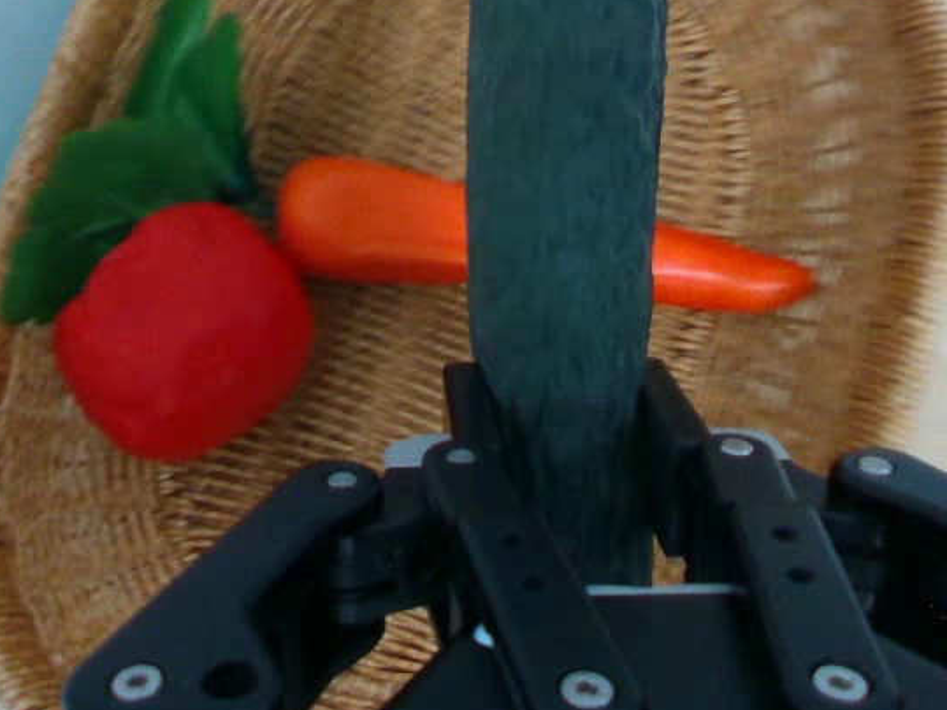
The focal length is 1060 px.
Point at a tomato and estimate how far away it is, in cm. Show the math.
Location: (183, 340)
Endpoints: (97, 424), (275, 246)
Size in pixels = √((275 - 97)² + (424 - 246)²) = 252 px
Actual size ≈ 7.5 cm
Depth = focal length · actual size / size in pixels = 1060 · 7.5 / 252 = 31.5 cm
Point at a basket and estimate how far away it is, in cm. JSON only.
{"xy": [803, 137], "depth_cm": 35.1}
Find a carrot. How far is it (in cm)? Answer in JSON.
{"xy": [359, 220], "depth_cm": 33.8}
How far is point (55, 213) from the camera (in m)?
0.32
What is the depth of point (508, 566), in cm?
11.4
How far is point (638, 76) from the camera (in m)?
0.17
